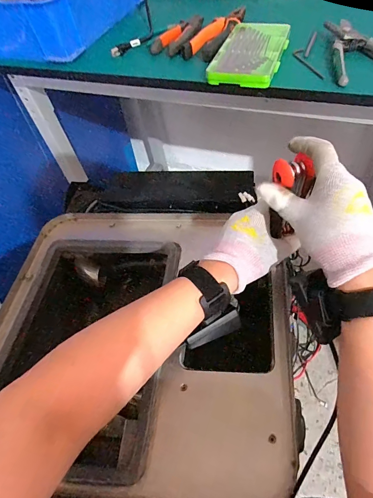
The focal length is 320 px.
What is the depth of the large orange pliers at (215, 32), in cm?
58.7
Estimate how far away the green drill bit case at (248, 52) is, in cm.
52.5
